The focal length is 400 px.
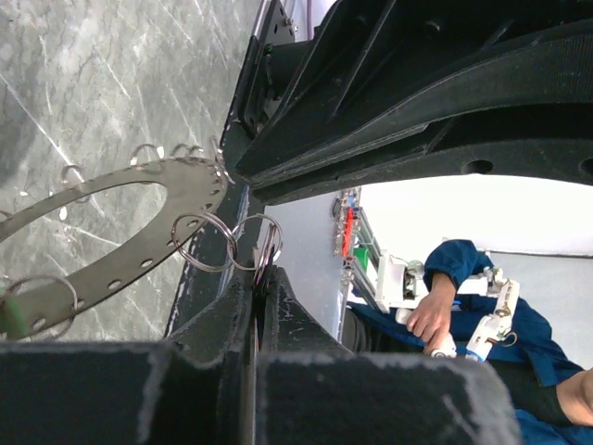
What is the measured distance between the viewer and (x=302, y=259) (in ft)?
2.12

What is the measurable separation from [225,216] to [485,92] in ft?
1.13

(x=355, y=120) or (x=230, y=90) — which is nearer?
(x=355, y=120)

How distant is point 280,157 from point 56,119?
0.627ft

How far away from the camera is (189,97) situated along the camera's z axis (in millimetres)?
374

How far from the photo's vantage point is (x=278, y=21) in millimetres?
530

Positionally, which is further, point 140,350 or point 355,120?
point 355,120

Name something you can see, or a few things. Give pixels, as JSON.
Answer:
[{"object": "keyring", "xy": [179, 244]}]

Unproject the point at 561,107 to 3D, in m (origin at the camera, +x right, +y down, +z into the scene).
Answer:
(0.079, -0.035, 0.122)

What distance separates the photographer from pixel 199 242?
394mm

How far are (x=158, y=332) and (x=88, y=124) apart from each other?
180 mm

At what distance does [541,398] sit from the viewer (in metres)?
0.92

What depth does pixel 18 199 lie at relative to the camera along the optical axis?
0.750 ft

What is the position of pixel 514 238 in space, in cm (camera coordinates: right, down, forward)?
(121.7, 9.1, 226.5)

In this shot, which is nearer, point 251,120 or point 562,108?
point 562,108

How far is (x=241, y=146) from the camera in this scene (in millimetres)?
463

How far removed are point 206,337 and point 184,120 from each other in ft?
1.06

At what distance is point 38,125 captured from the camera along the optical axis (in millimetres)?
239
